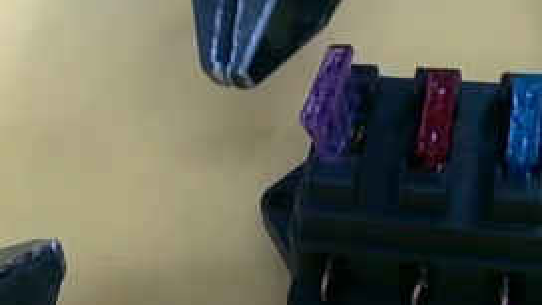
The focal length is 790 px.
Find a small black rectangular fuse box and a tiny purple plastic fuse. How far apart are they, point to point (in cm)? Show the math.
Small black rectangular fuse box: pixel (457, 254), depth ~ 12.9 cm
Tiny purple plastic fuse: pixel (327, 114), depth ~ 12.8 cm
Gap in the image plane ~ 3.1 cm
Depth gap = 12.9 - 12.8 = 0.1 cm
Straight-line distance = sqrt(gap in the image plane**2 + depth gap**2) = sqrt(3.1**2 + 0.1**2) = 3.1 cm
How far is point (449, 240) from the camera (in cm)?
12.8
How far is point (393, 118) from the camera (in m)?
0.138
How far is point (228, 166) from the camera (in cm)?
17.0
